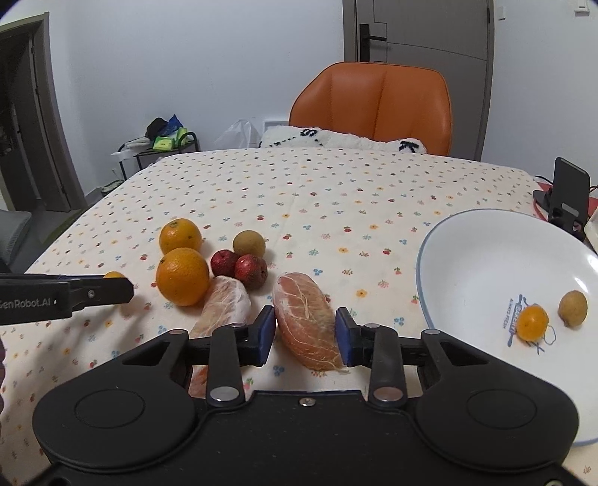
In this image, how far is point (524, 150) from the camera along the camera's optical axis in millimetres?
947

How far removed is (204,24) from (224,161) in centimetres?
155.0

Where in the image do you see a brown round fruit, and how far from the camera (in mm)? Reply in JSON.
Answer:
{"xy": [249, 244], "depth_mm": 211}

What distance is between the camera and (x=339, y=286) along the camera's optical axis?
201 mm

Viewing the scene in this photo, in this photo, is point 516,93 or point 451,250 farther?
point 516,93

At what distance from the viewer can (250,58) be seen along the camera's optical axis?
136.4 cm

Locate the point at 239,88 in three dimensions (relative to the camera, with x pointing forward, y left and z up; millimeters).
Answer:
(1487, 423, 976)

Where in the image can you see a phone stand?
(568, 191)

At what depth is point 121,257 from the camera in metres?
0.237

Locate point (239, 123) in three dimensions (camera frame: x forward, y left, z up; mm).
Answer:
(1429, 383, 687)

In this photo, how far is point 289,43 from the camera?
1286mm

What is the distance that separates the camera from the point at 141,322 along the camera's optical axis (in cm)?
17.5

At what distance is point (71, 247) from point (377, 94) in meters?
0.775

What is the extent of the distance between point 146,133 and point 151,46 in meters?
0.651

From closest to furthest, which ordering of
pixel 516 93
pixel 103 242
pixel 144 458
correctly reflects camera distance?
pixel 144 458 < pixel 103 242 < pixel 516 93

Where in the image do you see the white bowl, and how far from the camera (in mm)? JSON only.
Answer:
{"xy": [467, 262], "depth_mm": 189}

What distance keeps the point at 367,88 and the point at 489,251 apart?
0.661 m

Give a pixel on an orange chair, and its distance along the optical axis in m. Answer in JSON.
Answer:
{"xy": [374, 108], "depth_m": 0.699}

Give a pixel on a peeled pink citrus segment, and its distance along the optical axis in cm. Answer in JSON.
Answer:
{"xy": [305, 322], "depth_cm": 13.2}

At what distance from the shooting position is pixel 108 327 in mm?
169

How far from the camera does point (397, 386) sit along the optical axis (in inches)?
2.33

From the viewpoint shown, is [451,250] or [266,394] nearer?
[266,394]
